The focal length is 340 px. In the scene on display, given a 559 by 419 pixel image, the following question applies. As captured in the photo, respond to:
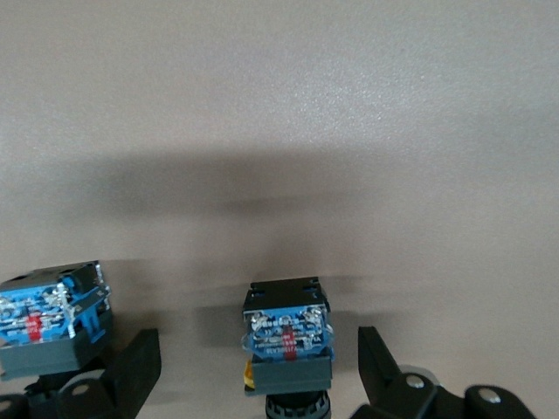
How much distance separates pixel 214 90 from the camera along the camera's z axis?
0.144m

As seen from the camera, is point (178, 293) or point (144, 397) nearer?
point (144, 397)

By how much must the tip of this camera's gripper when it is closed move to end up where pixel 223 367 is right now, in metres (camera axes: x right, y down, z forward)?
(-0.019, 0.020, 0.006)

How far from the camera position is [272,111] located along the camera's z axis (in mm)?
146

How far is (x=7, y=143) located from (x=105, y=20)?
0.070 meters

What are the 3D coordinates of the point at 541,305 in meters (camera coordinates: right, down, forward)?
(0.124, 0.045, 0.160)

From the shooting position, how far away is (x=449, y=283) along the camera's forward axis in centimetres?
15.9

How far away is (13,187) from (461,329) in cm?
22.2

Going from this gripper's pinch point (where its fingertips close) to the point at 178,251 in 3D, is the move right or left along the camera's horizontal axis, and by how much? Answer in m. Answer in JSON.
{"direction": "left", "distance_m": 0.038}

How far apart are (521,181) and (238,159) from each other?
0.413 feet

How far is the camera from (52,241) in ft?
0.521

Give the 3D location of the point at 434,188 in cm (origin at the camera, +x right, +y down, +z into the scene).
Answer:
(6.8, -1.0, 15.1)

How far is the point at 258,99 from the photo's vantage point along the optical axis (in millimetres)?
145

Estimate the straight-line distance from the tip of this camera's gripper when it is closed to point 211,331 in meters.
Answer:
0.024

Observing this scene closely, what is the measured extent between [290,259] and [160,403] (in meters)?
0.104

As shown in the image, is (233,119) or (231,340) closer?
(233,119)

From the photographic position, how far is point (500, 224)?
15.3cm

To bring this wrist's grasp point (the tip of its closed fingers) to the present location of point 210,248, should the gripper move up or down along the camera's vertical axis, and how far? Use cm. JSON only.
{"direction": "up", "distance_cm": 4.2}

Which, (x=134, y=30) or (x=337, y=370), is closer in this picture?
(x=134, y=30)

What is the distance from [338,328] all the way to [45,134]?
162 millimetres

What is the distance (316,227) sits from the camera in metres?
0.155

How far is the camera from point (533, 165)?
14.8 centimetres

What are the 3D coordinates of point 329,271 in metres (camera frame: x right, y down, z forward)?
(0.023, 0.028, 0.159)

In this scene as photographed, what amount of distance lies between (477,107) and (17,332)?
21.7cm

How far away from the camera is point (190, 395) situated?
0.568 feet
